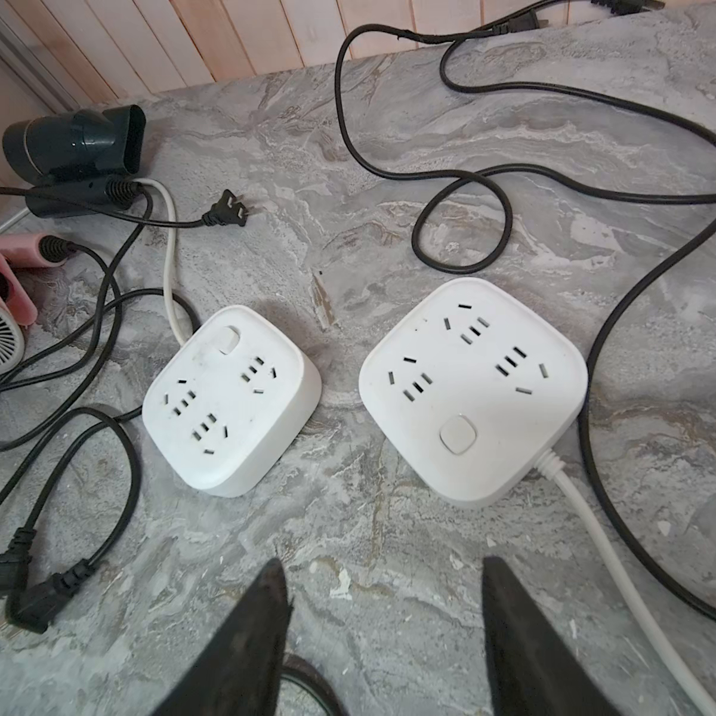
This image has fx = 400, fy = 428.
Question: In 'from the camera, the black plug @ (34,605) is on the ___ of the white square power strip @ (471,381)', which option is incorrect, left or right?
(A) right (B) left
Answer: (A)

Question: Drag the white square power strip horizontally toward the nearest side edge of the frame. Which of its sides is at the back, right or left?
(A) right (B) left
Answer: (B)

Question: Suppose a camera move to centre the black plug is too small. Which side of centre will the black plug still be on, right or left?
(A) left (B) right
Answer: (A)

